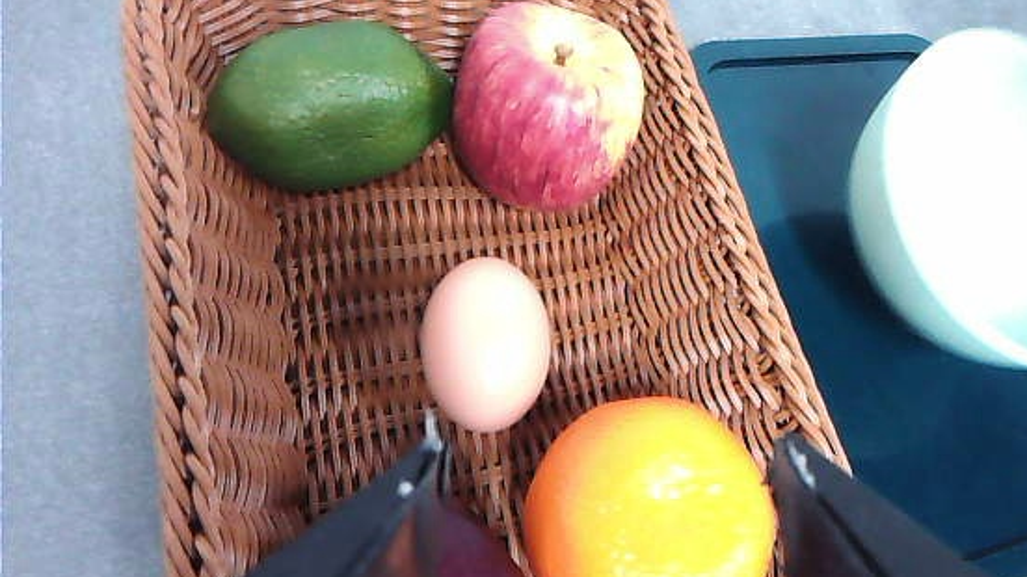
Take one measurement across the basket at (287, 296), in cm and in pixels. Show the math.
Physical size ≈ 19.8 cm
Endpoints: (146, 279), (742, 205)
Size in the image = sqrt((742 - 146)^2 + (279 - 205)^2) = 601 px
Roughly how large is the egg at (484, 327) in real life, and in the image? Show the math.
Physical size ≈ 6.0 cm
Endpoints: (484, 257), (484, 430)
Size in the image = 430 - 257 = 173 px
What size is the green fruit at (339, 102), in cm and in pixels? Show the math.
Physical size ≈ 8.4 cm
Endpoints: (209, 125), (451, 84)
Size in the image = sqrt((451 - 209)^2 + (125 - 84)^2) = 245 px
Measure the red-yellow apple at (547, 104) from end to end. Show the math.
Physical size ≈ 7.5 cm
Endpoints: (519, 203), (574, 12)
Size in the image = sqrt((574 - 519)^2 + (203 - 12)^2) = 199 px
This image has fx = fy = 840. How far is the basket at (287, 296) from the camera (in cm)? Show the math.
Depth = focal length * physical size / size in the image = 840 * 19.8 / 601 = 27.7 cm
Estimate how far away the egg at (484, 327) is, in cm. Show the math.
Depth = focal length * physical size / size in the image = 840 * 6.0 / 173 = 29.1 cm
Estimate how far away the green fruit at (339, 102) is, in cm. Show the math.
Depth = focal length * physical size / size in the image = 840 * 8.4 / 245 = 28.8 cm
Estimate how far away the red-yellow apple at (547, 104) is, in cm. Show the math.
Depth = focal length * physical size / size in the image = 840 * 7.5 / 199 = 31.7 cm
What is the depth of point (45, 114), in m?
0.322
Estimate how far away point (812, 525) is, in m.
0.105
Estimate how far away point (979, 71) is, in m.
0.373
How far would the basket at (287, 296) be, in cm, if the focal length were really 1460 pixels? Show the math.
Depth = focal length * physical size / size in the image = 1460 * 19.8 / 601 = 48.1 cm
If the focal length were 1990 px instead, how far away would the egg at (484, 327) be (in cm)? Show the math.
Depth = focal length * physical size / size in the image = 1990 * 6.0 / 173 = 69.0 cm
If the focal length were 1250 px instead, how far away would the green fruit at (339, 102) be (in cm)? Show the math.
Depth = focal length * physical size / size in the image = 1250 * 8.4 / 245 = 42.9 cm
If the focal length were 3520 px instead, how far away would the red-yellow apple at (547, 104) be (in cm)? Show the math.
Depth = focal length * physical size / size in the image = 3520 * 7.5 / 199 = 132.7 cm
